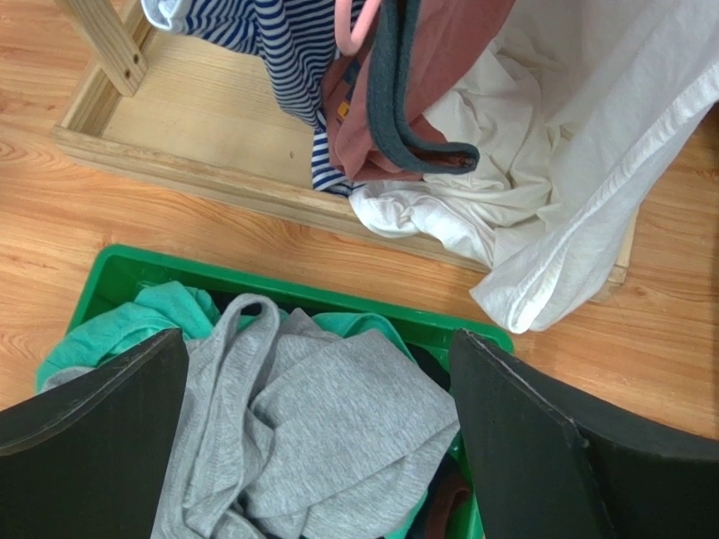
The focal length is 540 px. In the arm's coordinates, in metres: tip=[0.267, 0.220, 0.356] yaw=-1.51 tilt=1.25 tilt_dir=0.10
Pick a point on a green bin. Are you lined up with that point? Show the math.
Green bin: pixel (107, 274)
Spot straight below the gripper: (361, 427)
Offset right in the picture ≈ -0.232 m
Offset up in the picture ≈ 0.146 m
Picture right, in the arm's axes = (cos(yaw), sin(yaw)) = (cos(-1.51), sin(-1.51)) = (0.061, -0.998)
Picture up, in the arm's axes = (-sin(yaw), cos(yaw)) = (0.998, 0.061)
Move = offset right × picture right + offset up × picture up = -0.232 × (0.061, -0.998) + 0.146 × (0.998, 0.061) = (0.132, 0.240) m
New position = tip + move = (0.267, 0.220) + (0.132, 0.240) = (0.399, 0.460) m
Length of the move = √(0.132² + 0.240²) = 0.274 m
Lined up (within 0.02 m)? 0.274 ≥ 0.02, so no
